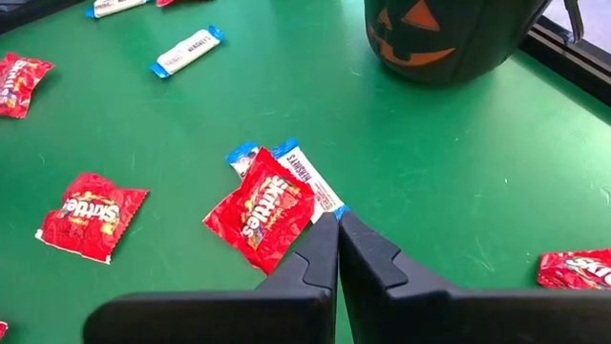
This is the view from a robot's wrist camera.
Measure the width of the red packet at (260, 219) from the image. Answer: 0.063 m
